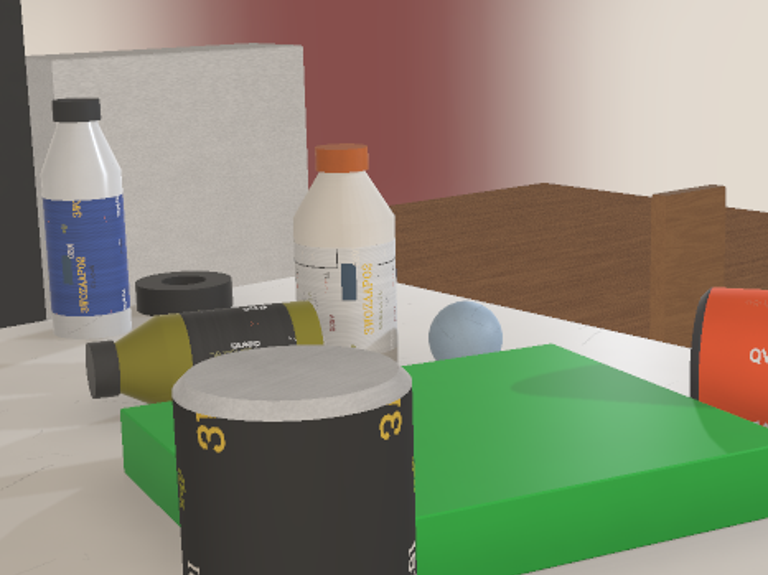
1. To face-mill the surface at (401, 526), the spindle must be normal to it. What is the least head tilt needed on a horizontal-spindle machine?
0°
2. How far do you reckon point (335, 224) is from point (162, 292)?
23 centimeters
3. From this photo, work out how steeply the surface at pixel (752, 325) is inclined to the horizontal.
45°
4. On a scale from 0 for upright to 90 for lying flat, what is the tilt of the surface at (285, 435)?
0°
